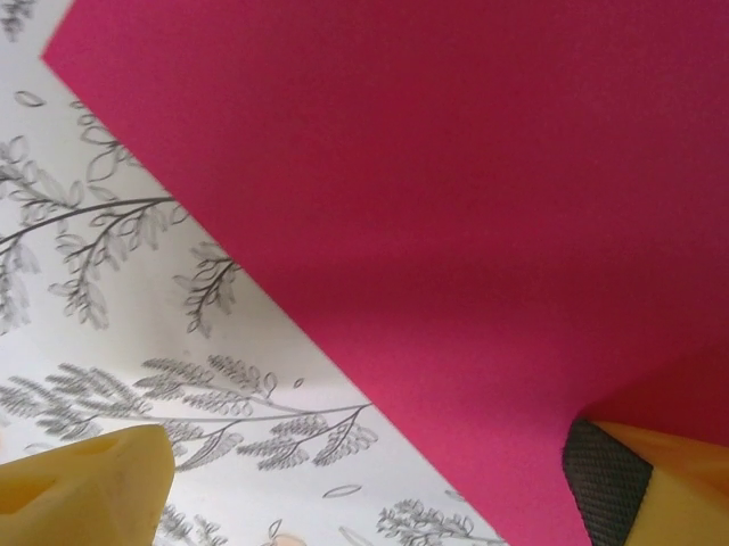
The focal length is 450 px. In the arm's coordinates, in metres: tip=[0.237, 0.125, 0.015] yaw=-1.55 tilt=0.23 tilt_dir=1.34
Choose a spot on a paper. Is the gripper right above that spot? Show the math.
Paper: at (132, 323)
Spot straight below the gripper: (379, 421)
Offset right in the image ≈ -0.059 m
Offset up in the image ≈ 0.019 m
Image right, in the arm's axes = (cos(yaw), sin(yaw)) = (cos(-1.55), sin(-1.55)) = (0.021, -1.000)
Image up, in the arm's axes = (-sin(yaw), cos(yaw)) = (1.000, 0.021)
Move = offset right × image right + offset up × image up = -0.059 × (0.021, -1.000) + 0.019 × (1.000, 0.021) = (0.018, 0.059) m
New position = tip + move = (0.237, 0.125) + (0.018, 0.059) = (0.255, 0.184) m
Distance to move = √(0.018² + 0.059²) = 0.062 m
Lined up (within 0.02 m)? 0.062 ≥ 0.02, so no
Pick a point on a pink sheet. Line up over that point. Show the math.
Pink sheet: at (474, 190)
Spot straight below the gripper: (379, 421)
Offset right in the image ≈ 0.017 m
Offset up in the image ≈ 0.052 m
Image right, in the arm's axes = (cos(yaw), sin(yaw)) = (cos(-1.55), sin(-1.55)) = (0.021, -1.000)
Image up, in the arm's axes = (-sin(yaw), cos(yaw)) = (1.000, 0.021)
Move = offset right × image right + offset up × image up = 0.017 × (0.021, -1.000) + 0.052 × (1.000, 0.021) = (0.052, -0.016) m
New position = tip + move = (0.237, 0.125) + (0.052, -0.016) = (0.289, 0.109) m
Distance to move = √(0.052² + (-0.016)²) = 0.054 m
Already lined up (within 0.02 m)? 0.054 ≥ 0.02, so no
